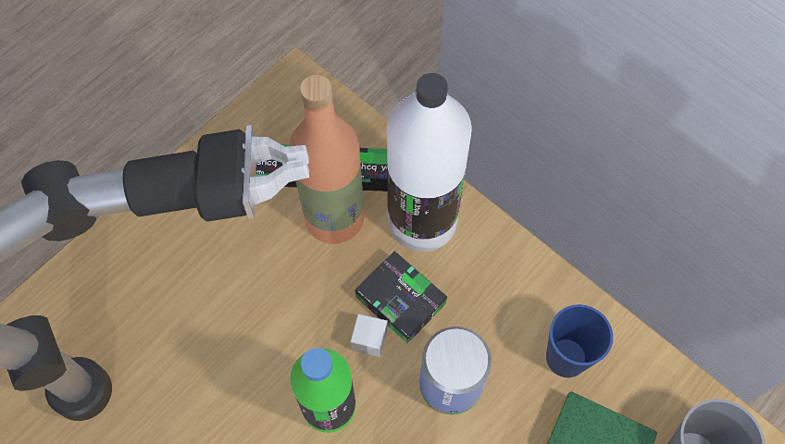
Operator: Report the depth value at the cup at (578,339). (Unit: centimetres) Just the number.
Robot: 106.9
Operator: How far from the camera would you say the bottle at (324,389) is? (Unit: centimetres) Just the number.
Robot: 90.2
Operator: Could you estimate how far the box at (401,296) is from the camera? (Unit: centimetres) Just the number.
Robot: 107.5
